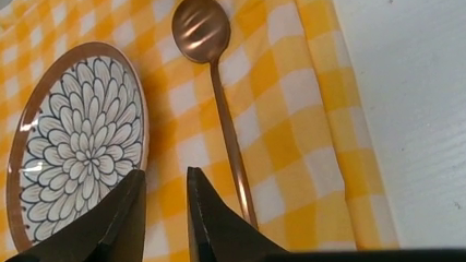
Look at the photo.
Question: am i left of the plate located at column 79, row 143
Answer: No.

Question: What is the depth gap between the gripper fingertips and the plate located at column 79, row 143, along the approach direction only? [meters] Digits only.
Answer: 0.170

